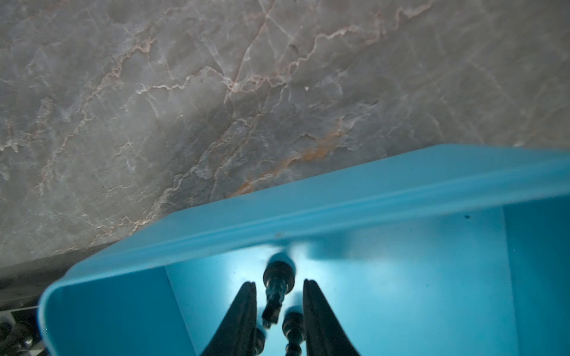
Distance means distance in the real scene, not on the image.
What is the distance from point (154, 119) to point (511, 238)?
0.605ft

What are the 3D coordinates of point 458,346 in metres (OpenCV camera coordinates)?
(0.093, 0.082, 0.103)

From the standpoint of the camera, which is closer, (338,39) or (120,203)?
(338,39)

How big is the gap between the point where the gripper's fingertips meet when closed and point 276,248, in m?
0.022

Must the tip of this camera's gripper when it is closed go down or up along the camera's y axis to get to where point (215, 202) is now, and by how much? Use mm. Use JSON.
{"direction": "up", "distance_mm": 37}

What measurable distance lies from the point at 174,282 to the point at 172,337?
2.9cm

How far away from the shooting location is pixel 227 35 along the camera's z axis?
0.325ft

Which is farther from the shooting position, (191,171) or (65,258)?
(65,258)

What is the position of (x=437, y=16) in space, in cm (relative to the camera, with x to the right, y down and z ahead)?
(6.6, -6.2, 8.2)

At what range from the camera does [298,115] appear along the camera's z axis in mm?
99

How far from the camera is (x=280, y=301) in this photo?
9.5 cm

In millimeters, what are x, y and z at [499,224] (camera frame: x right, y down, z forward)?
(99, 20, 89)

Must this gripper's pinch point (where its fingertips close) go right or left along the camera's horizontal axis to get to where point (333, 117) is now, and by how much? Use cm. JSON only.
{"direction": "right", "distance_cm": 2.8}

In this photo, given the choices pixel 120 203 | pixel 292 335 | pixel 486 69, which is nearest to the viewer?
pixel 486 69

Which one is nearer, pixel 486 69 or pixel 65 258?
pixel 486 69

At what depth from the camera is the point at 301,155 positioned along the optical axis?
10.3 cm

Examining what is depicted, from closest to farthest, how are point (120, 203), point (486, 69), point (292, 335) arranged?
1. point (486, 69)
2. point (292, 335)
3. point (120, 203)

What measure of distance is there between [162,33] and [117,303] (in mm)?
130

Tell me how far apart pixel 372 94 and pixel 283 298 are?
100 mm

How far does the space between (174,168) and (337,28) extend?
10.9 centimetres

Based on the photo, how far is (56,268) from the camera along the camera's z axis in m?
0.153

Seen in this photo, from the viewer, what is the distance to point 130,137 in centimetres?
12.0

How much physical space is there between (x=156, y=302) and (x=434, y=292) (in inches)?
5.97

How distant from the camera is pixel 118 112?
0.118 metres

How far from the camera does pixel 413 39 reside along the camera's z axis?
0.278 ft

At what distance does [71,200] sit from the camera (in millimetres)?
138

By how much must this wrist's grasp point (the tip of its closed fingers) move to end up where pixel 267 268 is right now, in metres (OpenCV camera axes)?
(-0.005, -0.001, 0.020)
